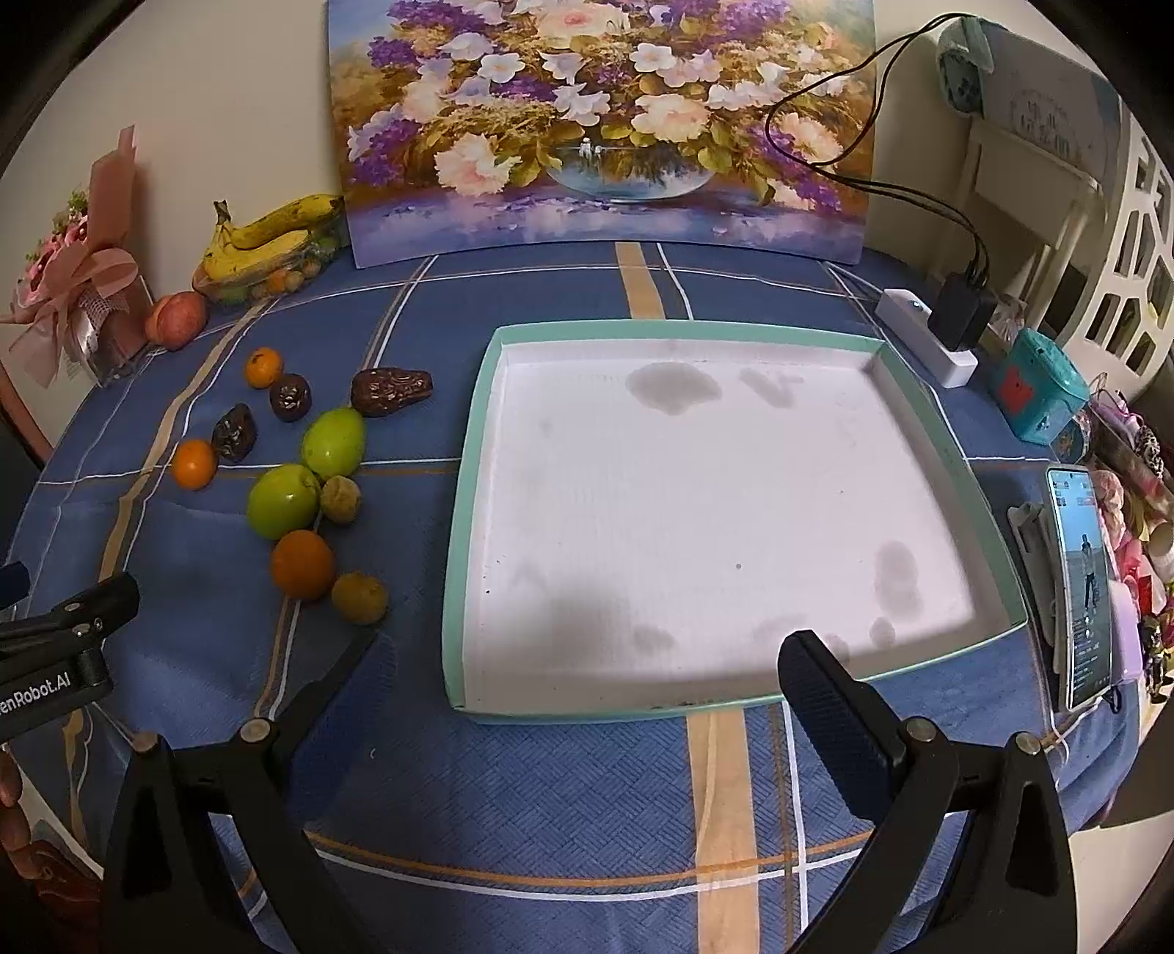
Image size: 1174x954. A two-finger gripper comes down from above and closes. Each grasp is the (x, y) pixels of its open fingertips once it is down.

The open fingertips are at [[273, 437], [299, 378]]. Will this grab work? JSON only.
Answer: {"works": true}

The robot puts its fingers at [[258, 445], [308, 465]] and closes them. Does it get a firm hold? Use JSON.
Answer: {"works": false, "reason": "misses"}

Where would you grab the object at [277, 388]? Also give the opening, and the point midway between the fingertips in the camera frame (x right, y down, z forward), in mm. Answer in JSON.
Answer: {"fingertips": [[266, 425], [323, 383]], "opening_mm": 54, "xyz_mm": [-210, -72, 270]}

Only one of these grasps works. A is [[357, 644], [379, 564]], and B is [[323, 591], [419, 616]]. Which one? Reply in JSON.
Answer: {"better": "A", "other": "blocked"}

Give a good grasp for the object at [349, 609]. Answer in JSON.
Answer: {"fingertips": [[335, 639], [395, 567]]}

